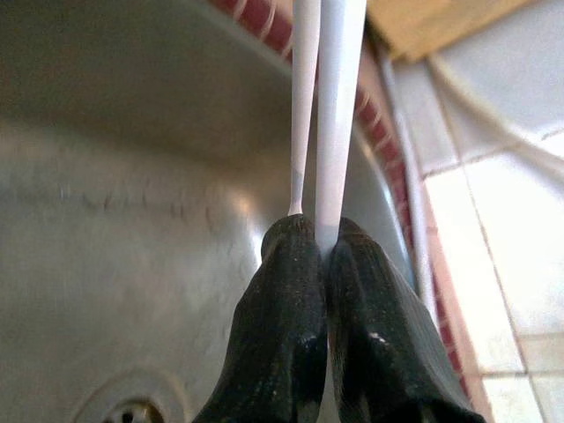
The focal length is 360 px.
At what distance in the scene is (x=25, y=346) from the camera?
191mm

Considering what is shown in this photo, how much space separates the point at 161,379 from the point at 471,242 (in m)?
0.29

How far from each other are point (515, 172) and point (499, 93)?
0.247 ft

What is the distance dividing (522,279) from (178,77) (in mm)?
322

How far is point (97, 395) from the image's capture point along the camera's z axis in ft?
0.69

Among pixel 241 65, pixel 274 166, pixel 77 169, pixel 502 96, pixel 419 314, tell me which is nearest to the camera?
pixel 419 314

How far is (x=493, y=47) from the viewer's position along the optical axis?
33.5 centimetres

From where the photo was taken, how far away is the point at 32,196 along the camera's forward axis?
8.29 inches

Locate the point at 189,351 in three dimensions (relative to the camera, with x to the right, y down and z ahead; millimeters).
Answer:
(-72, 113, 270)

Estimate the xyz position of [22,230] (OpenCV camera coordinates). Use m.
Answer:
(-0.153, 0.016, 0.206)

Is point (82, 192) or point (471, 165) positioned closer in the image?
point (82, 192)

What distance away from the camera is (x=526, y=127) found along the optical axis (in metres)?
0.32

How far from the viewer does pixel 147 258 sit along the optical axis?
264 mm

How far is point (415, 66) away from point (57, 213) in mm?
352

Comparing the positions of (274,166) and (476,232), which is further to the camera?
(476,232)

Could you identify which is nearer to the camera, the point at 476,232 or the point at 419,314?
the point at 419,314

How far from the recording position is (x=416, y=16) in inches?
10.65

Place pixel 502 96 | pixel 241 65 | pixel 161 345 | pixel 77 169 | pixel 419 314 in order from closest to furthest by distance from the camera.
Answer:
pixel 419 314
pixel 241 65
pixel 77 169
pixel 161 345
pixel 502 96

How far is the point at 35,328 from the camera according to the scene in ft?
0.65

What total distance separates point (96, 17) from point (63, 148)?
10.8cm

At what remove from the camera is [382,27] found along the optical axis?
0.902 feet

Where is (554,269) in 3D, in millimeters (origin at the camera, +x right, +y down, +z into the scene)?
(230, 56, 299)

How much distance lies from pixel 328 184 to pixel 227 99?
0.497ft
